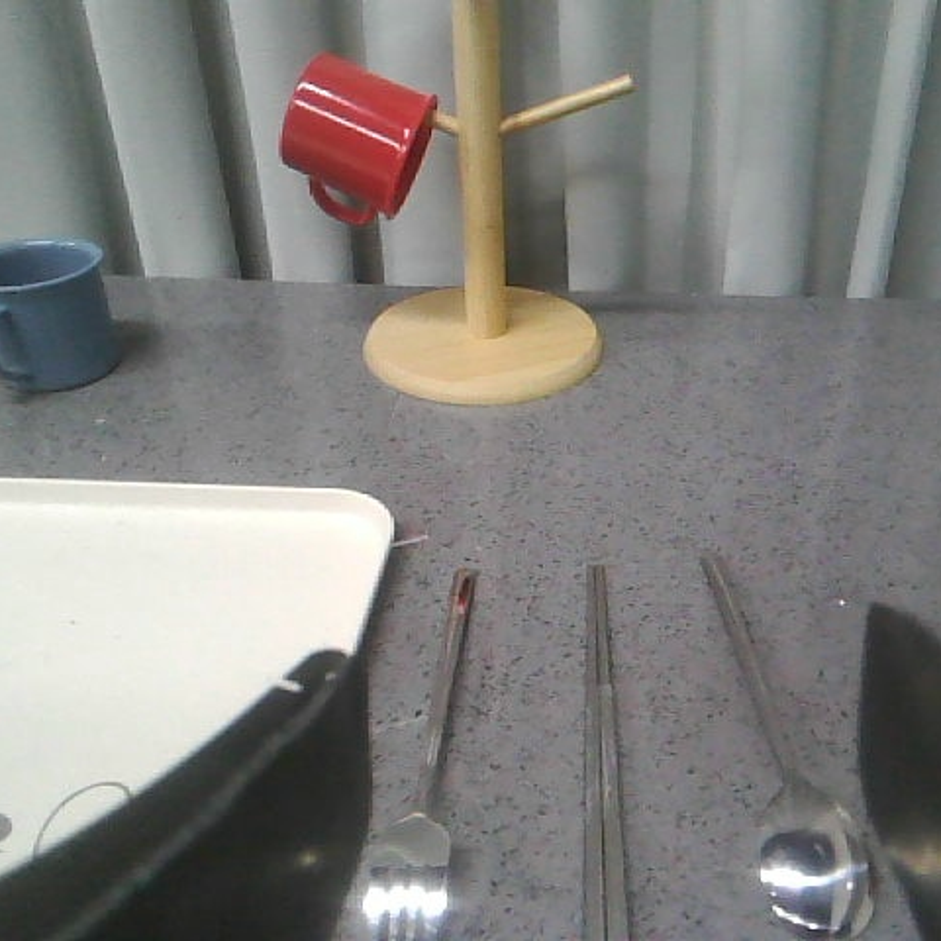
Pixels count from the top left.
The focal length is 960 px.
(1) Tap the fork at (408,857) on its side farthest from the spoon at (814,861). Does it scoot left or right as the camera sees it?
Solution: Right.
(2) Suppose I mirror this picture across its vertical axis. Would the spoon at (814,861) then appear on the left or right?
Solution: Left.
